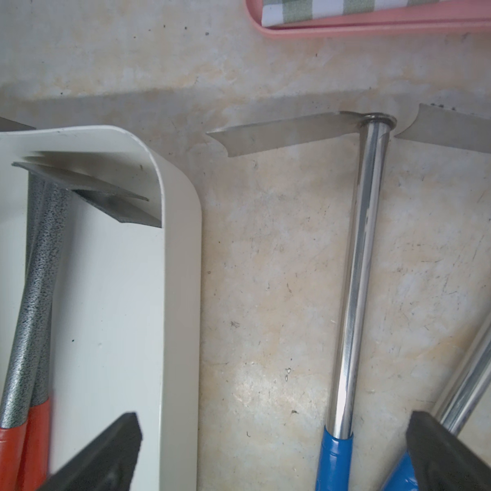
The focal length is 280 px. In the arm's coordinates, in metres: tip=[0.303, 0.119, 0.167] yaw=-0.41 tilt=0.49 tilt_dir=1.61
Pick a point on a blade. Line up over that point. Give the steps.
Blade: at (440, 127)
Spot straight below the gripper: (316, 312)
Gap right in the picture ≈ 0.096 m
Gap up in the picture ≈ 0.144 m
Picture right, in the arm's axes = (cos(yaw), sin(yaw)) = (cos(-0.41), sin(-0.41)) = (0.917, -0.399)
Picture up, in the arm's axes = (-sin(yaw), cos(yaw)) = (0.399, 0.917)
Move = gap right · picture right + gap up · picture up = 0.096 · (0.917, -0.399) + 0.144 · (0.399, 0.917) = (0.145, 0.094) m
New position = tip + move = (0.303, 0.119) + (0.145, 0.094) = (0.448, 0.213) m
Length of the move = √(0.145² + 0.094²) = 0.173 m
Lined up before moving (within 0.02 m)? 0.173 ≥ 0.02, so no
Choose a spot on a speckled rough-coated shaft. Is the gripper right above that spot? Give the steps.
Speckled rough-coated shaft: at (45, 251)
Spot straight below the gripper: (316, 312)
Gap right in the picture ≈ -0.249 m
Gap up in the picture ≈ 0.049 m
Picture right, in the arm's axes = (cos(yaw), sin(yaw)) = (cos(-0.41), sin(-0.41)) = (0.917, -0.399)
Picture up, in the arm's axes = (-sin(yaw), cos(yaw)) = (0.399, 0.917)
Move = gap right · picture right + gap up · picture up = -0.249 · (0.917, -0.399) + 0.049 · (0.399, 0.917) = (-0.209, 0.144) m
New position = tip + move = (0.303, 0.119) + (-0.209, 0.144) = (0.094, 0.263) m
Length of the move = √((-0.209)² + 0.144²) = 0.254 m
Lined up (within 0.02 m)? 0.254 ≥ 0.02, so no
